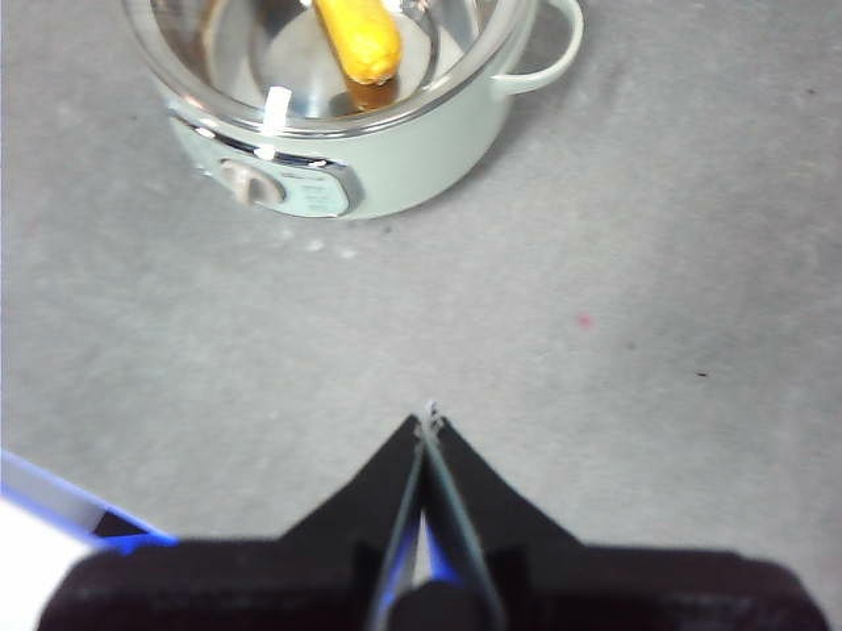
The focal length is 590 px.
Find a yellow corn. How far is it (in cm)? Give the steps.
Pixel: (358, 34)
Endpoints: (332, 48), (393, 23)
Size in pixels = √((393 - 332)² + (48 - 23)²) = 66 px
True size ≈ 4.1 cm
Distance = focal length · true size / size in pixels = 590 · 4.1 / 66 = 36.7 cm
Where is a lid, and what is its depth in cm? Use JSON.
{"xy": [212, 67], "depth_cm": 39.8}
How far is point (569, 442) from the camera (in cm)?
40.7
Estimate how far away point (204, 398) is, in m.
0.411
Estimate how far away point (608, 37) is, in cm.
47.0
